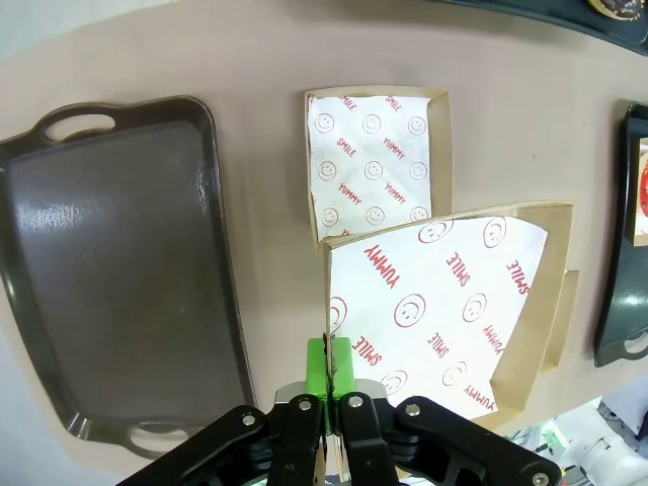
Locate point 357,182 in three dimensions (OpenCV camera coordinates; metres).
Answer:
(0.032, -0.061, 0.341)

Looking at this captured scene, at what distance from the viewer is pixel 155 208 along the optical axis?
0.33 metres

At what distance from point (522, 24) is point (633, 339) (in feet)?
1.73

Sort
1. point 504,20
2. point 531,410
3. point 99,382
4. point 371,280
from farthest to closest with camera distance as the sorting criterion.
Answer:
point 531,410
point 99,382
point 504,20
point 371,280

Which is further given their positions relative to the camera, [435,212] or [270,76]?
[435,212]

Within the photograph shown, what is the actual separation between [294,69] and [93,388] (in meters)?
0.44

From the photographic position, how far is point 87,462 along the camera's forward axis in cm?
41.7

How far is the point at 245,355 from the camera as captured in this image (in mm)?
378

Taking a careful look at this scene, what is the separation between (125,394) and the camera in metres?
0.38

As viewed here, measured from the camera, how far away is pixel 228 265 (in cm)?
34.5

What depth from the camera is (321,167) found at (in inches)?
13.14

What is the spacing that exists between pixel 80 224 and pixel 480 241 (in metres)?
0.36

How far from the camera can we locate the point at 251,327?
1.224 feet

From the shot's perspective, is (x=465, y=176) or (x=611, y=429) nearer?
(x=465, y=176)

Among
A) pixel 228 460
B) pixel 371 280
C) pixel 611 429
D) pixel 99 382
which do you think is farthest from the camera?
pixel 611 429

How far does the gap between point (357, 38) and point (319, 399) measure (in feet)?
1.03

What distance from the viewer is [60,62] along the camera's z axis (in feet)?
0.90

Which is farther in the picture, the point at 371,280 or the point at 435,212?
the point at 435,212

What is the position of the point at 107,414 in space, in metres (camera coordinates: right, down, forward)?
(-0.284, 0.219, 0.388)

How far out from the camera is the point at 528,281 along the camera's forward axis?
0.505 feet

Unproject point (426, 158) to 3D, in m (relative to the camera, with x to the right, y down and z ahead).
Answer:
(0.100, -0.087, 0.341)

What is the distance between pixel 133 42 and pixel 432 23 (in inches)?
11.57

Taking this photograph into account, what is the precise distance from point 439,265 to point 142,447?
0.46 metres
